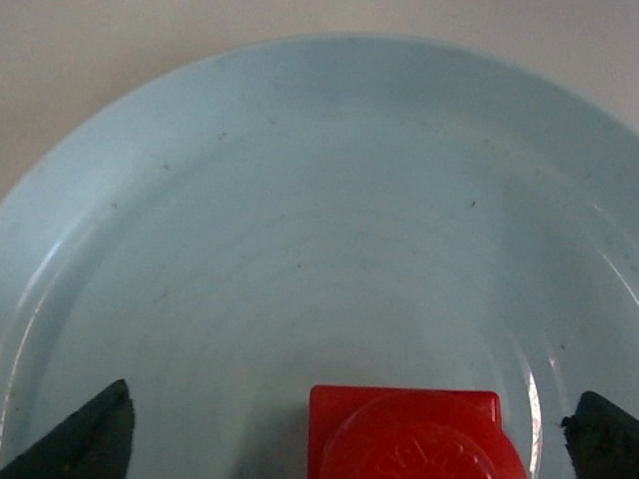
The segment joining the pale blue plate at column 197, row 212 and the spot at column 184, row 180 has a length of 1.0 centimetres.
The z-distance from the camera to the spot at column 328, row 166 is 14.4 centimetres.
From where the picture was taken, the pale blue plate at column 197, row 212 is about 13.9 centimetres away.
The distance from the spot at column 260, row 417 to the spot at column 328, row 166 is 6.5 centimetres.
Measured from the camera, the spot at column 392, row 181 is 14.3 centimetres away.
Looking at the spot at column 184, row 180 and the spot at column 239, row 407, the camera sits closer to the spot at column 239, row 407.
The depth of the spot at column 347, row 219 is 13.9 centimetres.
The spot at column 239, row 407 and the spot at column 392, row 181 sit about 6.8 centimetres from each other.
